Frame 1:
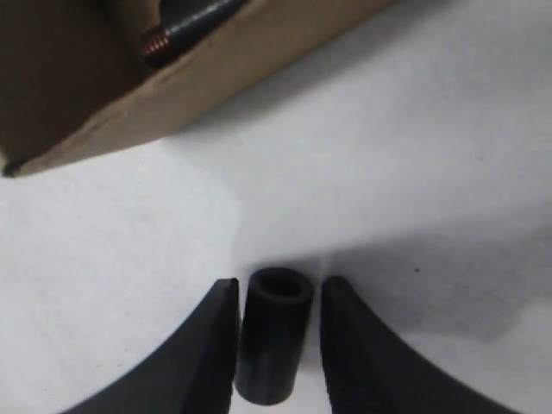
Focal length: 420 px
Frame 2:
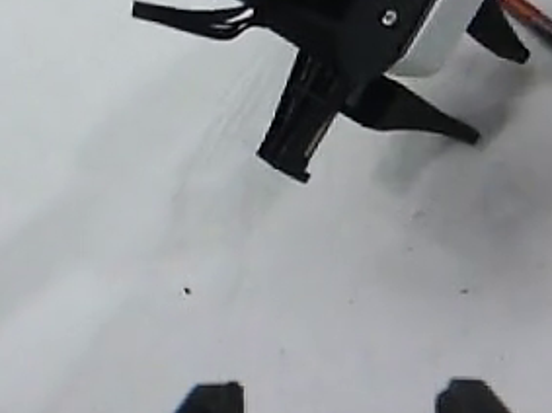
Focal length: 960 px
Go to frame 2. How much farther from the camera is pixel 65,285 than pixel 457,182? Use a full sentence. The camera's distance to pixel 65,285 is greater than its distance to pixel 457,182 by 8.4 centimetres.
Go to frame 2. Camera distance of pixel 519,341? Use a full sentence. The z-distance from the camera to pixel 519,341 is 41.4 centimetres.
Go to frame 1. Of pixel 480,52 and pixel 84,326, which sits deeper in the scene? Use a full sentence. Seen from the camera, of pixel 480,52 and pixel 84,326 the further one is pixel 84,326.
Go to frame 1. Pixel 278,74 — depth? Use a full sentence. Pixel 278,74 lies at roughly 11.3 centimetres from the camera.
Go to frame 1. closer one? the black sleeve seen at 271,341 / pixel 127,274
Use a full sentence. Weighing the black sleeve seen at 271,341 against pixel 127,274 for camera distance, the nearer is the black sleeve seen at 271,341.
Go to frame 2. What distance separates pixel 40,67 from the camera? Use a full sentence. Relative to the camera, pixel 40,67 sits at a depth of 61.5 centimetres.
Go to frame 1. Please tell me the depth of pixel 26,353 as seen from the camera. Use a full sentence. Pixel 26,353 is at a depth of 16.5 centimetres.
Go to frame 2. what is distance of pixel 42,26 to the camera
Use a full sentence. Pixel 42,26 has a depth from the camera of 62.9 centimetres.
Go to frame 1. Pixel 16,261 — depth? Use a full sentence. Pixel 16,261 appears at a camera distance of 15.5 centimetres.
